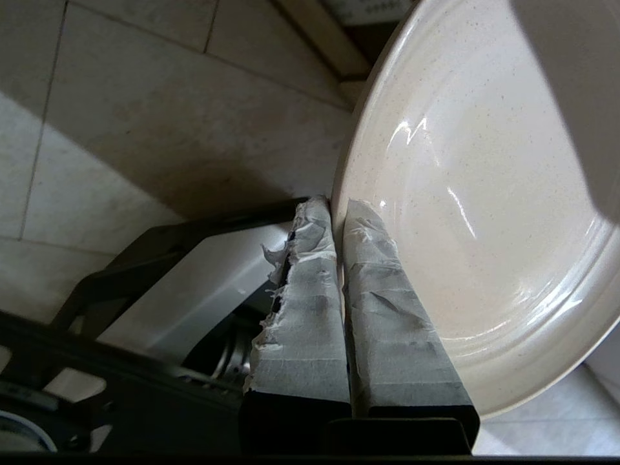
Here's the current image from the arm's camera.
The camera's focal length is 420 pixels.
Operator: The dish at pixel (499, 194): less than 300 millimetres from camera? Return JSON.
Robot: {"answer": true}
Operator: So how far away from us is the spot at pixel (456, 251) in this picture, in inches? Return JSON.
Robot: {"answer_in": 7.8}
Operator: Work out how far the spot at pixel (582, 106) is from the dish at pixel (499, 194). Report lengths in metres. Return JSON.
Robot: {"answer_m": 0.053}
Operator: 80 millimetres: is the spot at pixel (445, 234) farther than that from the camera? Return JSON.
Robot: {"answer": true}
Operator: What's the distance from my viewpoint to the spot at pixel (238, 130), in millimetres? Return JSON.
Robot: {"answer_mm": 673}
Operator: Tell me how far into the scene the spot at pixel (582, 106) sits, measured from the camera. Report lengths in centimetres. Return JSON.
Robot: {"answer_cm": 19.3}
